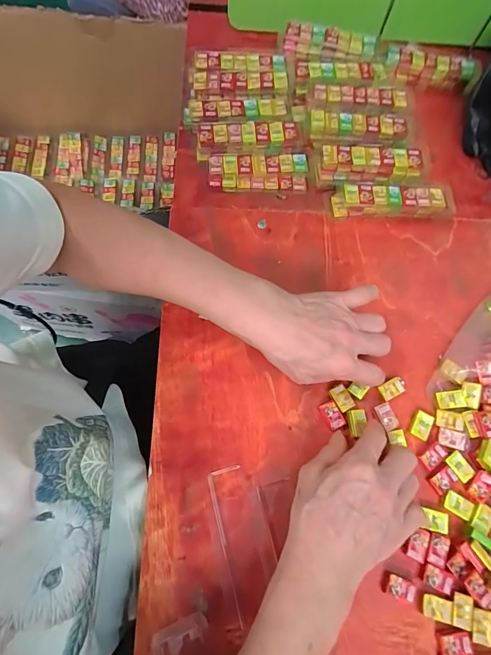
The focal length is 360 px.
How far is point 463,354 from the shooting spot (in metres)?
0.39

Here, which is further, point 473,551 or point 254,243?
point 254,243

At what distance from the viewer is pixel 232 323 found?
0.29m

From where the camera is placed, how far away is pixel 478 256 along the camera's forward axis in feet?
1.41

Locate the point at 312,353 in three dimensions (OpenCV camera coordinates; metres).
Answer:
(0.057, 0.022, 0.305)

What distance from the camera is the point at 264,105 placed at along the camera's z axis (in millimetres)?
457

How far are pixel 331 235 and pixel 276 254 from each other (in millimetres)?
73

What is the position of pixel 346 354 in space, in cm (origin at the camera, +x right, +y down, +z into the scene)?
(8.7, 2.3, 30.9)

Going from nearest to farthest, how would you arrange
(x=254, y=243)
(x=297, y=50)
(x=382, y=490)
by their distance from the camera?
(x=382, y=490) < (x=254, y=243) < (x=297, y=50)

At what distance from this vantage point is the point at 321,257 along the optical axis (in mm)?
420

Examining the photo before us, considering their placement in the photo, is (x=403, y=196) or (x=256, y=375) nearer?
(x=256, y=375)

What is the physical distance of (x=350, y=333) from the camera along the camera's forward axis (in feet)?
1.03

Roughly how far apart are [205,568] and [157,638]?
0.192 feet

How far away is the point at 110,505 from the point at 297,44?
59.4 cm

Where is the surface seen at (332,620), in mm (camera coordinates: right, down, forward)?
(58, 196, 241)

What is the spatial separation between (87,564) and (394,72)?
2.167 feet

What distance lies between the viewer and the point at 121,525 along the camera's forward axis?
320 millimetres

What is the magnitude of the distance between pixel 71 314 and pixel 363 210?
725mm

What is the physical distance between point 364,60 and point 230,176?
0.26 meters

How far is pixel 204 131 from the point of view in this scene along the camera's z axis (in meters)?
0.43

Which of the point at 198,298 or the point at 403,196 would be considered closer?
the point at 198,298

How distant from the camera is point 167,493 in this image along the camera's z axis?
0.33 meters

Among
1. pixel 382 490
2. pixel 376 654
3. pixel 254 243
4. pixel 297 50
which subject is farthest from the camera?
pixel 297 50
